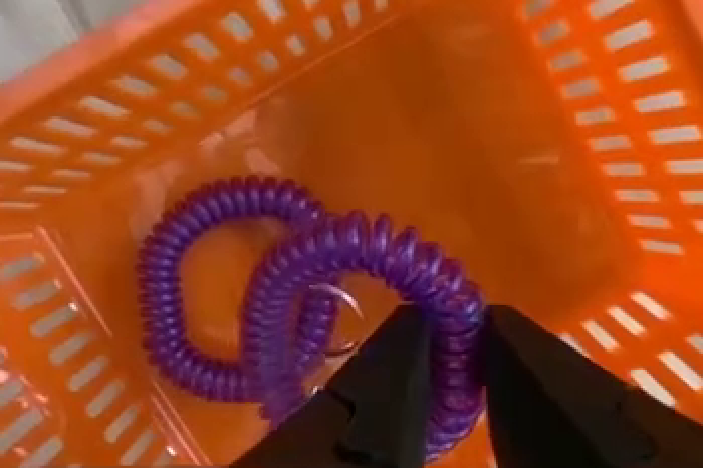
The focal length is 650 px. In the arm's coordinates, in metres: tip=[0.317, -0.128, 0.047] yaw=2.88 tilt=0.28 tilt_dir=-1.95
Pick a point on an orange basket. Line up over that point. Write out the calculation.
Orange basket: pixel (444, 55)
Going straight down, the gripper lands at: (464, 328)
Offset right in the image ≈ 0.001 m
Offset up in the image ≈ 0.054 m
Image right, in the arm's axes = (cos(yaw), sin(yaw)) = (cos(2.88), sin(2.88)) = (-0.966, 0.259)
Image up, in the arm's axes = (-sin(yaw), cos(yaw)) = (-0.259, -0.966)
Move = offset right * image right + offset up * image up = 0.001 * (-0.966, 0.259) + 0.054 * (-0.259, -0.966) = (-0.015, -0.052) m
Target = tip + move = (0.317, -0.128) + (-0.015, -0.052) = (0.302, -0.180) m
Length of the move = sqrt((-0.015)^2 + (-0.052)^2) = 0.054 m
Lined up before moving (within 0.02 m)? 0.054 >= 0.02, so no
